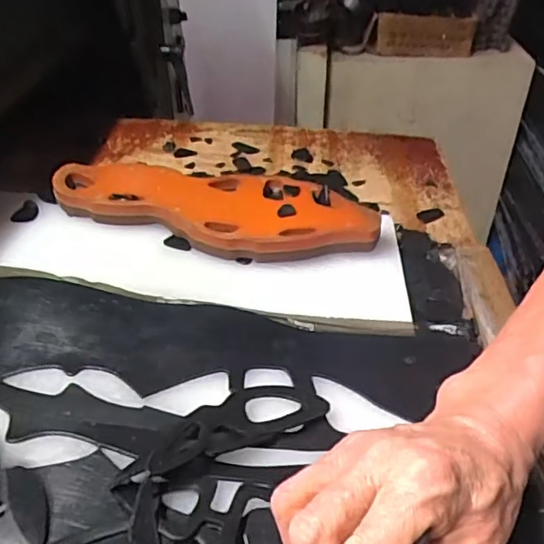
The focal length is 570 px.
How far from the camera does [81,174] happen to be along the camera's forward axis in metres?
0.58

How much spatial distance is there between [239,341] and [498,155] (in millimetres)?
1604

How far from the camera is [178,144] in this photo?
2.434 feet

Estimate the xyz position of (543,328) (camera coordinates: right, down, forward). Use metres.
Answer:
(0.153, 0.032, 0.323)

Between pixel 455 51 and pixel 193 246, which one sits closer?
pixel 193 246

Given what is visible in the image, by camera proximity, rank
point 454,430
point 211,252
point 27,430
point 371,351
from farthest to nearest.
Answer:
point 211,252, point 371,351, point 27,430, point 454,430

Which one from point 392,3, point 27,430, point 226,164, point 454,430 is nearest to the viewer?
point 454,430

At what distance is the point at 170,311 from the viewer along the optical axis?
1.443 ft

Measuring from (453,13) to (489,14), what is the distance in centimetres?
12.1

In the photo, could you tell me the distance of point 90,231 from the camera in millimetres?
544

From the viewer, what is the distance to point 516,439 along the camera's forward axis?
28.9cm

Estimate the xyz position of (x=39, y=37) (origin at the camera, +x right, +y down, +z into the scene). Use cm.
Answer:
(-33.5, -33.8, 82.6)

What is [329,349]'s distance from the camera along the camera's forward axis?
0.41m

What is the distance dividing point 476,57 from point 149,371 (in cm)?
151.8

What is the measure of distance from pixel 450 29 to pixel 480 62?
12.4 cm

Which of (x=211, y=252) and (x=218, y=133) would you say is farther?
(x=218, y=133)

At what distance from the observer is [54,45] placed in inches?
32.88

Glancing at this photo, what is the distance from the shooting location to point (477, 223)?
72.79 inches

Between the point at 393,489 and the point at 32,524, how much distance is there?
18.8 centimetres

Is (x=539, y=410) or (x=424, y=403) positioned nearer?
(x=539, y=410)

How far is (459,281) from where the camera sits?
53.2 cm

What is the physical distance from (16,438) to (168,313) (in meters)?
0.14

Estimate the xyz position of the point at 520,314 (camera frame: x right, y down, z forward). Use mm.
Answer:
(149, 25, 344)
